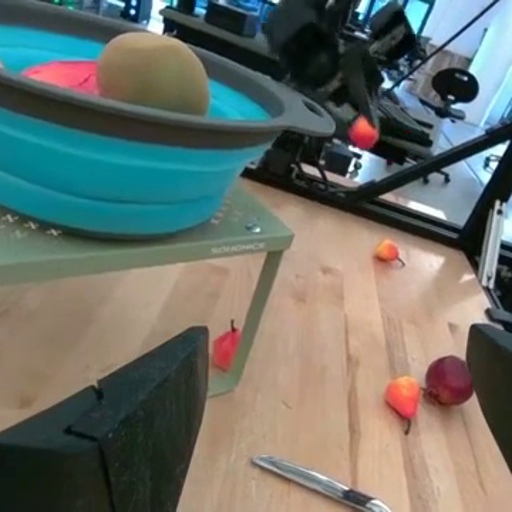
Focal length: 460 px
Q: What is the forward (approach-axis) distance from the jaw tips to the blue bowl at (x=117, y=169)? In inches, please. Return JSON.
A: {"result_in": 3.8}
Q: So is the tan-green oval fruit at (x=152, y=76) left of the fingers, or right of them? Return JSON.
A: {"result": "left"}
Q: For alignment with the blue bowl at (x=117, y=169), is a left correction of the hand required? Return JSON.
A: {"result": true}
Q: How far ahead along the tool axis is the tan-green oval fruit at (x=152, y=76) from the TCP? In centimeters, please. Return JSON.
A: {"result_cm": 13.2}
